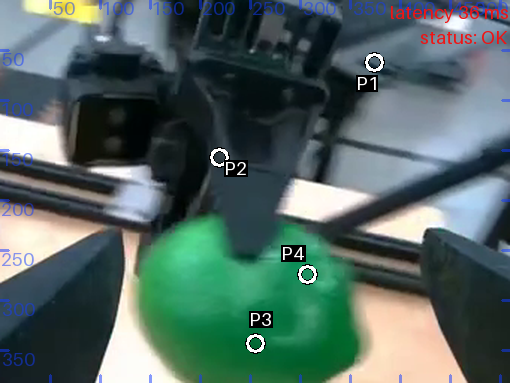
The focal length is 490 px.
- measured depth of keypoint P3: 15 cm
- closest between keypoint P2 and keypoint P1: keypoint P2
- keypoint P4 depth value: 16 cm
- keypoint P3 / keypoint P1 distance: 86 cm
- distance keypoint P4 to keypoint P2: 5 cm
